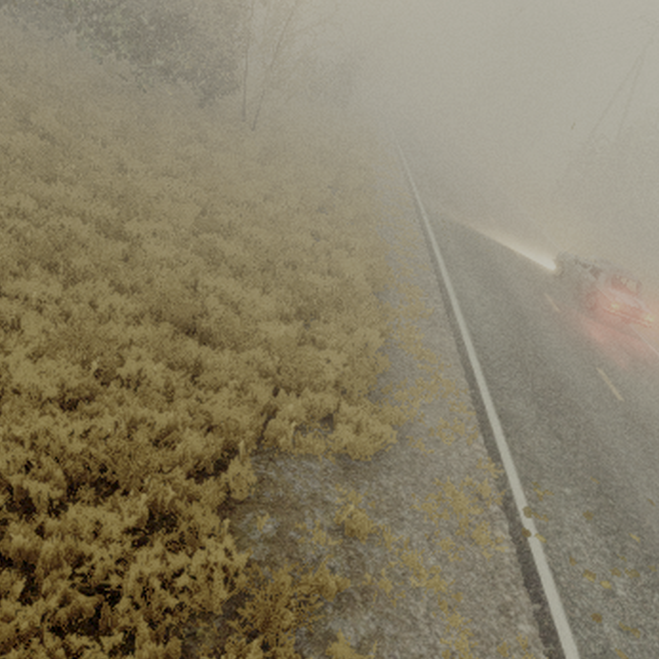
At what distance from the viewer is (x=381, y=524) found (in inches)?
281

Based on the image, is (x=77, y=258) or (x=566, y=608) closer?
(x=566, y=608)

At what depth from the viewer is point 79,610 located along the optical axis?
4992 millimetres

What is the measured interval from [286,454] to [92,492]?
2465 mm

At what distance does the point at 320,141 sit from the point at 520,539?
23.2 m

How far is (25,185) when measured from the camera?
1157 cm

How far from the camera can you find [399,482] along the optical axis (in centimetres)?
803

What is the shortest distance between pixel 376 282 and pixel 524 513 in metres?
7.09

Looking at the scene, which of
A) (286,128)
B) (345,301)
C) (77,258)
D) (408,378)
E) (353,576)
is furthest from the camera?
(286,128)

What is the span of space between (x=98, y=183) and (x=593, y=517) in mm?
11152

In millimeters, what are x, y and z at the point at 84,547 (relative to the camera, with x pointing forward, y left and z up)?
(5223, 2131, -1918)

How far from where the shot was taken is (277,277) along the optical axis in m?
12.4

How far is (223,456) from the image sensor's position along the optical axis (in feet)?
24.6

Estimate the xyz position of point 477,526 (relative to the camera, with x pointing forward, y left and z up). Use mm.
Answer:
(7711, -1936, -2589)

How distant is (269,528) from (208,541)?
1.35 metres

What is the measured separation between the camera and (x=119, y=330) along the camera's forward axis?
8.28 meters

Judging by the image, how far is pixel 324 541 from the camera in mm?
6539

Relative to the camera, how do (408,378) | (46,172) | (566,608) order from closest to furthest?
1. (566,608)
2. (408,378)
3. (46,172)

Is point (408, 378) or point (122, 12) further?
point (122, 12)

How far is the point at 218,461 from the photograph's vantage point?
24.2 feet

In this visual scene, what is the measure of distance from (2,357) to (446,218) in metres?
19.6

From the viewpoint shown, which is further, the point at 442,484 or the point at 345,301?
the point at 345,301
